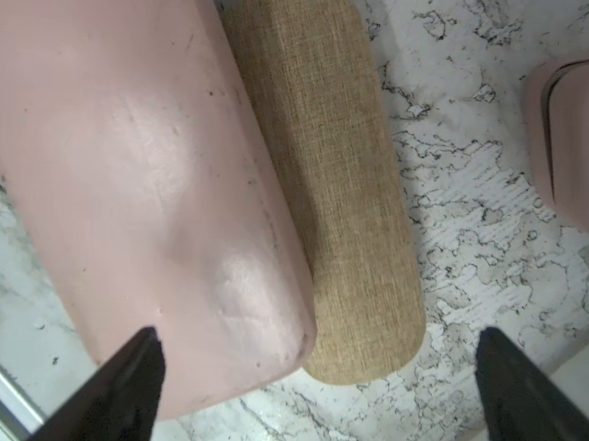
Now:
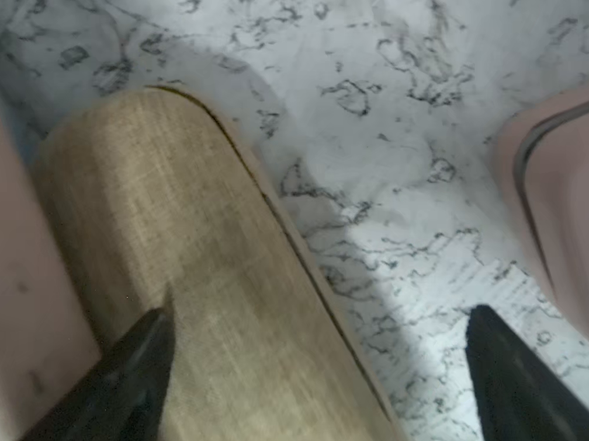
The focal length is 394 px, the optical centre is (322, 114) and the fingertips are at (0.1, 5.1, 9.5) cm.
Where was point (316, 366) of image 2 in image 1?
[396, 196]
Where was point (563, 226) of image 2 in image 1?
[574, 132]
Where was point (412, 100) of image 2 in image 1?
[476, 36]
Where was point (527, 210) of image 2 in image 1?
[547, 123]
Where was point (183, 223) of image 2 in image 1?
[342, 75]
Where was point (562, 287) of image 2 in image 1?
[561, 177]
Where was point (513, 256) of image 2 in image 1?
[522, 168]
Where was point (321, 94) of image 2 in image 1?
[413, 17]
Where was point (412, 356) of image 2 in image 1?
[436, 229]
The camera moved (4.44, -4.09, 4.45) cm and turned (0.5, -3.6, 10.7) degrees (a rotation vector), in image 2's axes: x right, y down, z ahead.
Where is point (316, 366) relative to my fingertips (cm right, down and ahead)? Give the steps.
In image 1: (396, 196)
Lens distortion: small
Corrected for the turn = (396, 196) rotated by (-0.5, 3.6, -10.7) degrees = (437, 183)
Parallax in y = 183 - 366 = -183 px
Pixels from centre = 183 - 114 = 69 px
Depth = (focal length · move down - pixels from centre · move ahead) / parallax = (394 · (-4.09) - 69 · 4.45) / (-183) = (-1611.46 - 307.05) / (-183) = -1918.51 / (-183) = 10.5 cm
Right of the camera ≈ -0.2 cm
Down from the camera ≈ 6.3 cm
From the fingertips = (right, down, depth) - fingertips = (-0.2, 6.3, 10.5) - (0.1, 5.1, 9.5) = (-0.3, 1.2, 1.0) cm
Between the fingers? maybe
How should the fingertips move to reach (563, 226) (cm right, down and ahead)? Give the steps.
In image 1: (574, 132)
Lens distortion: small
Corrected for the turn = (574, 132) rotated by (-0.5, 3.6, -10.7) degrees = (609, 85)
Parallax in y = 85 - 226 = -141 px
Pixels from centre = 85 - 114 = -29 px
Depth = (focal length · move down - pixels from centre · move ahead) / parallax = (394 · (-4.09) - (-29) · 4.45) / (-141) = (-1611.46 - (-129.05)) / (-141) = -1482.41 / (-141) = 10.5 cm
Right of the camera ≈ 6.4 cm
Down from the camera ≈ 2.8 cm
From the fingertips = (right, down, depth) - fingertips = (6.4, 2.8, 10.5) - (0.1, 5.1, 9.5) = (6.3, -2.3, 1.0) cm
Between the fingers? no
